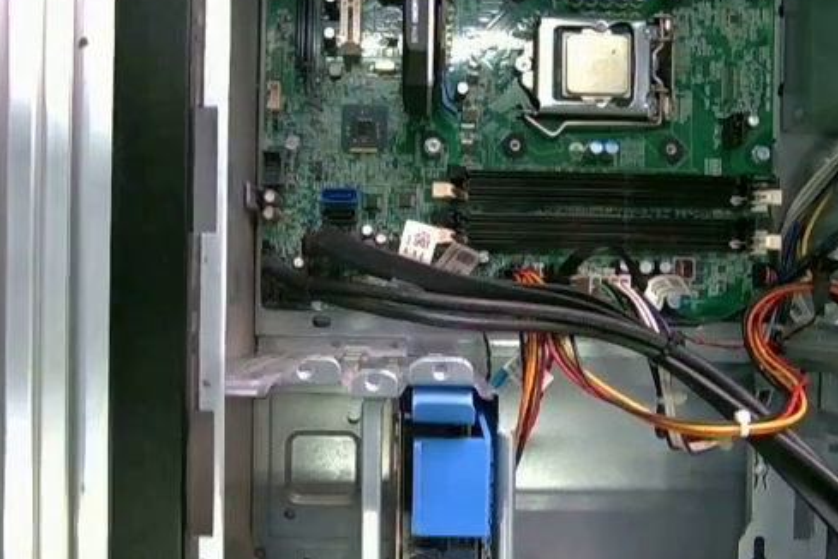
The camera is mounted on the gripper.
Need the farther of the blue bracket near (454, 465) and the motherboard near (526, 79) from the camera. The motherboard
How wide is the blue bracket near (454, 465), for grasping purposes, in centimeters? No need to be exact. 2 centimeters
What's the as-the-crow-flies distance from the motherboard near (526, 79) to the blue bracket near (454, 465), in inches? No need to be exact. 8 inches
